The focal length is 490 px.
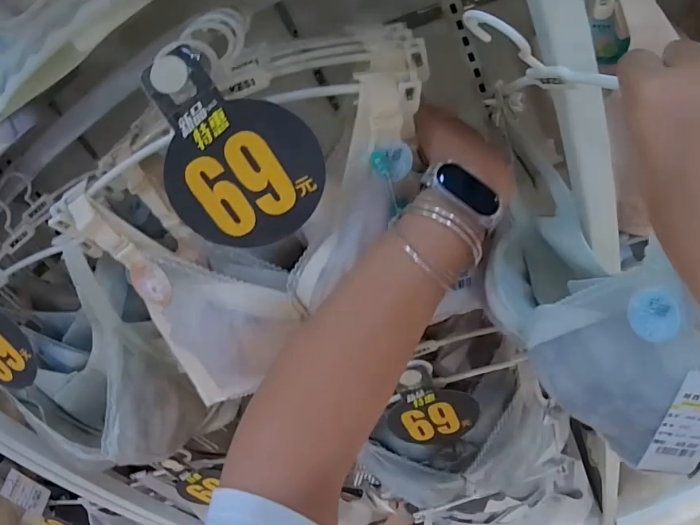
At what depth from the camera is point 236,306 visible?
33.8 centimetres

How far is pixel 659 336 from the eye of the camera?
0.214 metres

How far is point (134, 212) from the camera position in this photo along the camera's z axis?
0.493 m

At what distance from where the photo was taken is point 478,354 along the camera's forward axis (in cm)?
60.4

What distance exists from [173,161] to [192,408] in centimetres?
29.6

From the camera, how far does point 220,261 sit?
39.9 cm

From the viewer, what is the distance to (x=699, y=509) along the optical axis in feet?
3.252

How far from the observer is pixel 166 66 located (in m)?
0.244

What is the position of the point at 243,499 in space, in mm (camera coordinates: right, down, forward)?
(-62, 127, 243)

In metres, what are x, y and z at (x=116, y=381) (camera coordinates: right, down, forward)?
(-0.227, 0.102, 0.423)

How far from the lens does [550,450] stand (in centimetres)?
59.5

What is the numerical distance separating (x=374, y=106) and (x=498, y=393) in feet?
1.208

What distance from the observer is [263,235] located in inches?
12.47

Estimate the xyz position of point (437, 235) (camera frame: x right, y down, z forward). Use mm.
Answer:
(54, -17, 305)

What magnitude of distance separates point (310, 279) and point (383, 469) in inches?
11.90
